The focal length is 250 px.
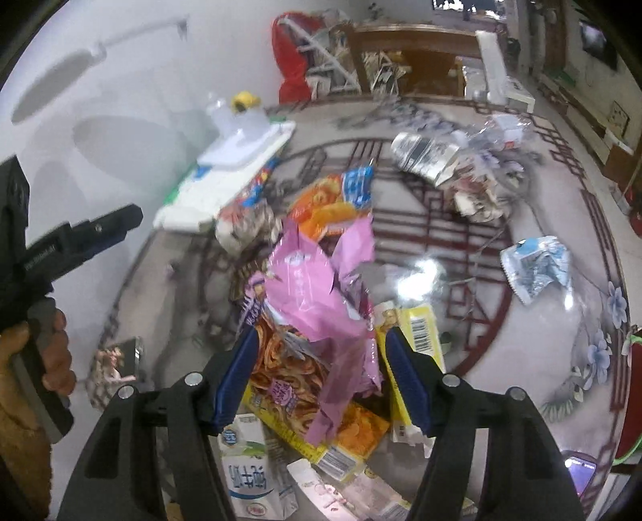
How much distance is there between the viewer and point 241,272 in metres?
0.288

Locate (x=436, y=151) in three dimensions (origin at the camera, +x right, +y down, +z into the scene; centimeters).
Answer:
(15.9, -16.4, 28.5)

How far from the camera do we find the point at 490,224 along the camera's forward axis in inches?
9.87

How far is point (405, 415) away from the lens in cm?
15.5

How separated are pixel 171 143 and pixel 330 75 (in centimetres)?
72.6

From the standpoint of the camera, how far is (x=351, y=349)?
125mm

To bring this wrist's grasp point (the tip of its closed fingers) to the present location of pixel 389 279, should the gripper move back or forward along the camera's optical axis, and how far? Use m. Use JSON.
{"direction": "forward", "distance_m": 0.127}

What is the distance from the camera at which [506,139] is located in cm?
27.4

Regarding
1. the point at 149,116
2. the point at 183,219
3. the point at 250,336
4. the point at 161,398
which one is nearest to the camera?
the point at 161,398

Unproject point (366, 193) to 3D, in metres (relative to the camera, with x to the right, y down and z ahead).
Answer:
(0.050, -0.083, 0.256)

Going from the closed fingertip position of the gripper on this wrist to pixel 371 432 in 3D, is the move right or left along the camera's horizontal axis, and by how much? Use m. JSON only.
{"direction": "right", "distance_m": 0.036}

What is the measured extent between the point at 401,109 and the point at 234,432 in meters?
0.614

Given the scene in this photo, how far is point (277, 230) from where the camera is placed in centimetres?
32.4

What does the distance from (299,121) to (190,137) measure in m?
0.292

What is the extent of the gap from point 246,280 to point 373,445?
0.702 feet

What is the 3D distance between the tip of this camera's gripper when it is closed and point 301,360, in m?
0.022

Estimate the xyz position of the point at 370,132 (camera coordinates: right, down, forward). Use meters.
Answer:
(0.094, -0.260, 0.408)

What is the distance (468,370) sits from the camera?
0.187m

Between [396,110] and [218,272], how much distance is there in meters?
0.475

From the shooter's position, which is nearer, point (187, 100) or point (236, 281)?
point (236, 281)

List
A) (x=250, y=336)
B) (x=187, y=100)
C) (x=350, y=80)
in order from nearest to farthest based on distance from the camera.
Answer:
(x=250, y=336) < (x=187, y=100) < (x=350, y=80)

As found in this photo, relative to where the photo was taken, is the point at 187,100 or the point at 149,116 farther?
the point at 187,100

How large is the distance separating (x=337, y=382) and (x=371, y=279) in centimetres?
15.4

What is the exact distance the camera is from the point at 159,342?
11.85 inches

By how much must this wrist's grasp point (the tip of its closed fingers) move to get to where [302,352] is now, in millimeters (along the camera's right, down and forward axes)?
(-12, 11, 6)

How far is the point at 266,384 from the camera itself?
0.513 ft
